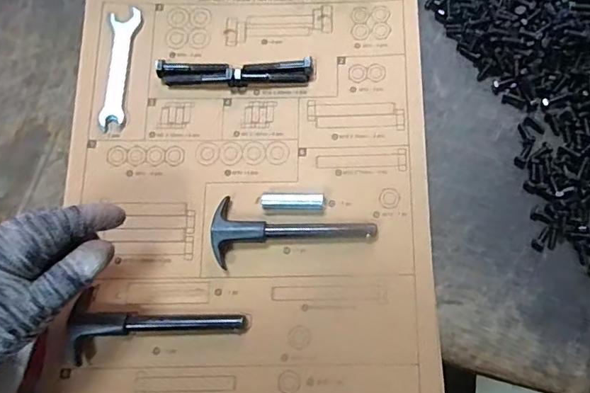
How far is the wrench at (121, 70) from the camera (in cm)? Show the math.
Edge pixels: (132, 7), (120, 130)
True span across the line of sight ≈ 10.7 cm
Apparent span = √((132 - 120)² + (130 - 7)²) = 124 px
Focal length ≈ 470 px
Depth = focal length · true span / apparent span = 470 · 10.7 / 124 = 40.6 cm
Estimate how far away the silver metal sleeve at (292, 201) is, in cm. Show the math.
Edge pixels: (260, 202), (325, 203)
True span across the line of sight ≈ 5.4 cm
Apparent span = √((325 - 260)² + (203 - 202)²) = 65 px
Depth = focal length · true span / apparent span = 470 · 5.4 / 65 = 39.0 cm
